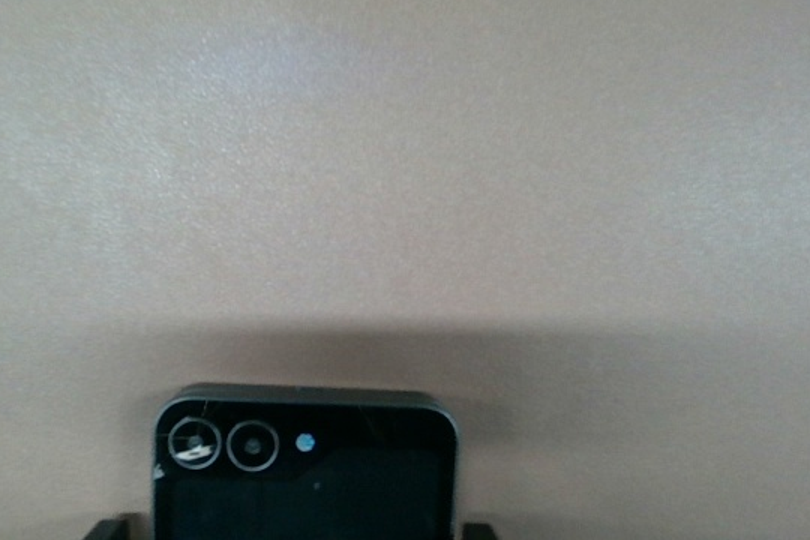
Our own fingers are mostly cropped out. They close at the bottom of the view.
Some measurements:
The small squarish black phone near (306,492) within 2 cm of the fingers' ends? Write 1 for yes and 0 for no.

0

